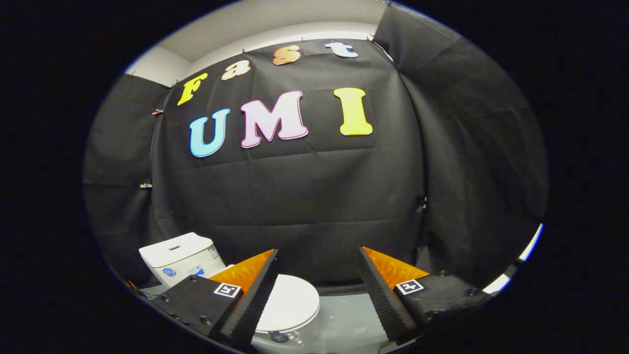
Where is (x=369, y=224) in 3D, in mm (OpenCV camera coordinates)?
(230, 217, 692)

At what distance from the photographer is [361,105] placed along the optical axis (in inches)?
28.26

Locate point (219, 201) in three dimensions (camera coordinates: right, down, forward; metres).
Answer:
(-0.552, 0.113, 0.770)

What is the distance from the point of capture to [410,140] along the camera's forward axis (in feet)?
2.217

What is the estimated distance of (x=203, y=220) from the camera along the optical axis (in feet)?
2.553

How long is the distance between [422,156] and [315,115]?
0.578 metres

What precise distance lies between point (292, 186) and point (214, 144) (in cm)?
57.7

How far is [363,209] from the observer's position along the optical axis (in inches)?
27.48

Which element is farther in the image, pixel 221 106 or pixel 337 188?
pixel 221 106

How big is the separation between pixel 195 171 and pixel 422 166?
1.277m

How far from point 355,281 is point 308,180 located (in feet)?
2.152

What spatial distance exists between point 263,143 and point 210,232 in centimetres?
68.1

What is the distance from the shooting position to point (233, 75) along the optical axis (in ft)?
2.701

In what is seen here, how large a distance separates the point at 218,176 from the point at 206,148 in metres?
0.245

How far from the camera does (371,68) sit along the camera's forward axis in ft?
2.383

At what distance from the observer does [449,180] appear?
0.507 meters

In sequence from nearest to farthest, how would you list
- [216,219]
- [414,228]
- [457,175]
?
[457,175] → [414,228] → [216,219]

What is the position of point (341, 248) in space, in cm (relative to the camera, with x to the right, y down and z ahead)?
(10.5, 34.8, 70.0)

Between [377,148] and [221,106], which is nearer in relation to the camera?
[377,148]

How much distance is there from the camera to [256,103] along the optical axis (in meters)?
0.780

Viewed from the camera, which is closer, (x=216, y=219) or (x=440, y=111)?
(x=440, y=111)

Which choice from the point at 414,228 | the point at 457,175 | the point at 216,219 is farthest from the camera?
the point at 216,219

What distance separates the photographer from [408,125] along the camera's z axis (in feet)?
2.211
